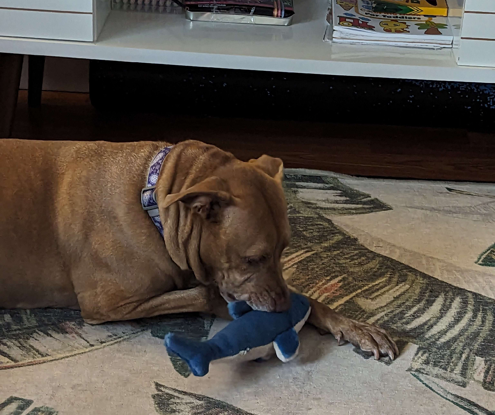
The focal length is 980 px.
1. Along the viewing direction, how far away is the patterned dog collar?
roughly 1.53 meters
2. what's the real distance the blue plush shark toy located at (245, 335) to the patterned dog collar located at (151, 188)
roughly 0.27 meters
